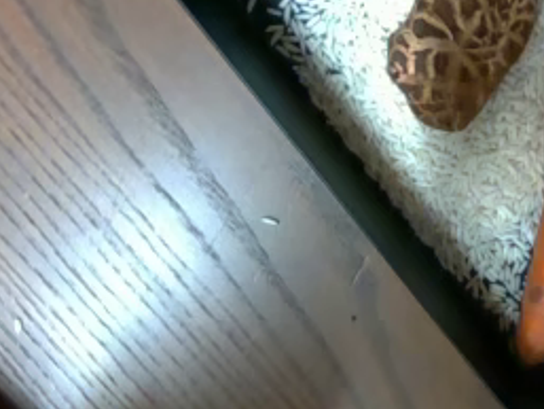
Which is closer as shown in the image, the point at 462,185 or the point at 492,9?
the point at 492,9

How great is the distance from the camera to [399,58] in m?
0.224

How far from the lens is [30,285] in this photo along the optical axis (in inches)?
11.10

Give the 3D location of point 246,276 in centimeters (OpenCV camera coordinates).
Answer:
(-0.9, 2.8, 26.7)

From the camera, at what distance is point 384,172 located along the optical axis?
0.811 ft

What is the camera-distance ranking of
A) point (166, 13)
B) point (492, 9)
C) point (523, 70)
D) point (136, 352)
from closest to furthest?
1. point (492, 9)
2. point (523, 70)
3. point (166, 13)
4. point (136, 352)

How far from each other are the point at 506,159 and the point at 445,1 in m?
0.062

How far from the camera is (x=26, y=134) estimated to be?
271 millimetres

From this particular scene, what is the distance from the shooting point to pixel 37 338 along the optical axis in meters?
0.286

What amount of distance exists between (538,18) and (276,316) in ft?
0.480

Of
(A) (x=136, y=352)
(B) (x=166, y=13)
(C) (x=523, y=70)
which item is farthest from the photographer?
(A) (x=136, y=352)

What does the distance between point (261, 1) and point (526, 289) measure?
13.8 centimetres

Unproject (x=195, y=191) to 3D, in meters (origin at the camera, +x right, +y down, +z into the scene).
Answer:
(-0.027, -0.004, 0.264)

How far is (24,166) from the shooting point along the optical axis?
0.273 metres

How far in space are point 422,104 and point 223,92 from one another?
0.073m

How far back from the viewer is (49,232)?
10.89 inches

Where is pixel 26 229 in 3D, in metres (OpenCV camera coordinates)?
(-0.090, 0.010, 0.278)

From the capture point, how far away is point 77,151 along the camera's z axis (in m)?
0.269

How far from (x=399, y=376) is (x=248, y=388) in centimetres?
6.0

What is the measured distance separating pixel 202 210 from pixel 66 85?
0.213 ft

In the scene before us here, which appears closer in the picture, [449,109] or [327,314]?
[449,109]

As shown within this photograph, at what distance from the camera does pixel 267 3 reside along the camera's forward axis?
24.4cm

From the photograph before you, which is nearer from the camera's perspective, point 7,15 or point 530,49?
point 530,49
